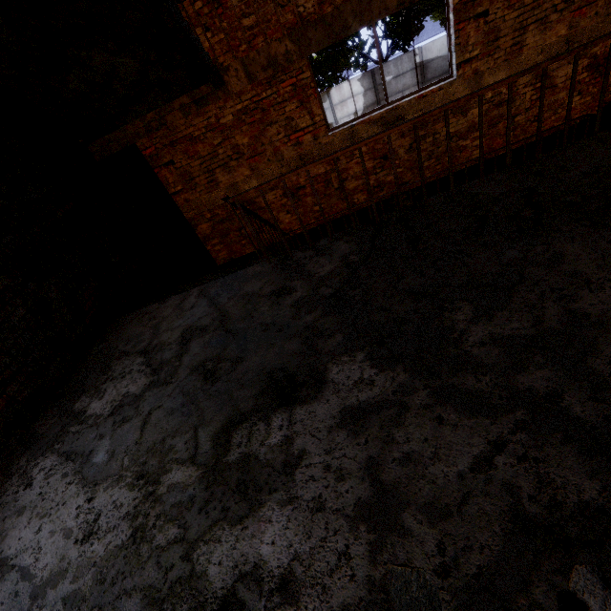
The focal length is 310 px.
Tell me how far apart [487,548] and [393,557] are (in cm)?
36

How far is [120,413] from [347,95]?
22617mm

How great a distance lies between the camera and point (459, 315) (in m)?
1.99

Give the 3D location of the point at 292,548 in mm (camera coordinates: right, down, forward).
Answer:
(-59, 1113, 1399)

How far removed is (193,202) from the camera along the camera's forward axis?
7.02 m

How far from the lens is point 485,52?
5.67m

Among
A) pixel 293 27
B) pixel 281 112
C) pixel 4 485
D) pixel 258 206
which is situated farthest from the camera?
pixel 258 206

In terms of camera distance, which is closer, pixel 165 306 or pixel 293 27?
pixel 165 306

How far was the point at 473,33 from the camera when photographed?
18.0 feet

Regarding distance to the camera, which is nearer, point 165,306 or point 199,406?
point 199,406

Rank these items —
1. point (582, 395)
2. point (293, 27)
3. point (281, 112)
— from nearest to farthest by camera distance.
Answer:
point (582, 395) < point (293, 27) < point (281, 112)

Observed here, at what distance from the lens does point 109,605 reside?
151 centimetres

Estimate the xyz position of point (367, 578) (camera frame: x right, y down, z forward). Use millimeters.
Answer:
(248, 1100, 1232)

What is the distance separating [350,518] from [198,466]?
39.5 inches

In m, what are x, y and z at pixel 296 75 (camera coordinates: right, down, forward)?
(-0.17, -4.27, 5.69)

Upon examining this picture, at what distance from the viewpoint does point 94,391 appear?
2891 millimetres

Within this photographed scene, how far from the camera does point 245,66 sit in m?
4.30

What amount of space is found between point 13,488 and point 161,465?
1.40 meters

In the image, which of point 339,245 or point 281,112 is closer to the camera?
point 339,245

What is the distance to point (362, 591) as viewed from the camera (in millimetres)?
1209

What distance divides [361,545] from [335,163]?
278 cm

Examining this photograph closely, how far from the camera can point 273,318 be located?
2.70 m

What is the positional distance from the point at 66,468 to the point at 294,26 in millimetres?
6908
